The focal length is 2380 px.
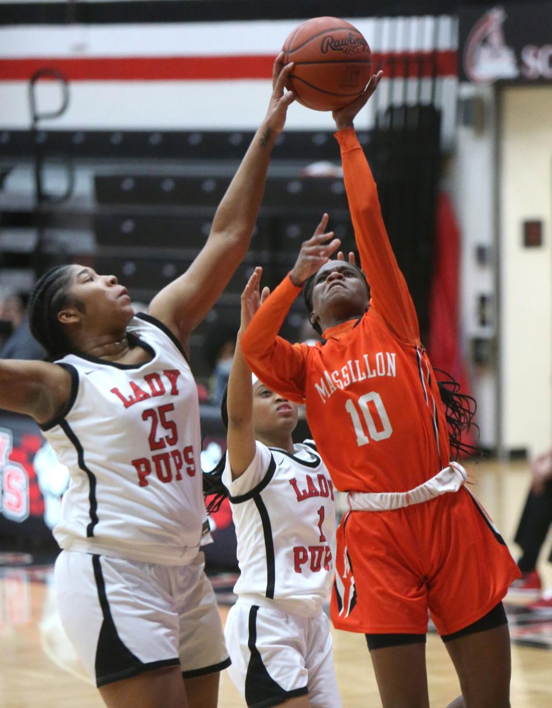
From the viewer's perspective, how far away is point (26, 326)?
17.7 m

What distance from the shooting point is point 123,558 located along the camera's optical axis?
5977 millimetres

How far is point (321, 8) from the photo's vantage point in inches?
1012

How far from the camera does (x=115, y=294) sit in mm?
6371

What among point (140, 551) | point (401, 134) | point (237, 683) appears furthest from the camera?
point (401, 134)

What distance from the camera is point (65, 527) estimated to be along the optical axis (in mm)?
6078

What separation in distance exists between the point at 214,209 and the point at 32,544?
28.8ft

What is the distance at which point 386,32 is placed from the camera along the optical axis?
25406mm

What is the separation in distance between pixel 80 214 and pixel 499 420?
18.1 feet

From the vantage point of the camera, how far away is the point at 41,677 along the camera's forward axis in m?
11.1

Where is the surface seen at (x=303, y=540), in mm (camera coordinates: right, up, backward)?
(86, -578, -7371)

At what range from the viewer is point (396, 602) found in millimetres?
6535

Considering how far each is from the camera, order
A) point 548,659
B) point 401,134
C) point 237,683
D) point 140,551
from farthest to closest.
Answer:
point 401,134, point 548,659, point 237,683, point 140,551

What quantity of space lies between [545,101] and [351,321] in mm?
17808

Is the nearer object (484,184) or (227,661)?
(227,661)

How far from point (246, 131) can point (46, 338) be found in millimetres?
19655

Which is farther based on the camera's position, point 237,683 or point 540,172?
point 540,172

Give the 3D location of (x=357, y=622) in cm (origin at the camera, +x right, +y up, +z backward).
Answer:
(23, -74, -662)

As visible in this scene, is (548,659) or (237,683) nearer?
(237,683)

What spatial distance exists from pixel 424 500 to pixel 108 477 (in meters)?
1.06

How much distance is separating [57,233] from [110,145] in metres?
1.27

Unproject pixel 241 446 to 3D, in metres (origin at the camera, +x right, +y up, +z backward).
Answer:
(-0.10, -0.28, -7.11)

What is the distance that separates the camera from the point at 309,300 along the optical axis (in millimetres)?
7488
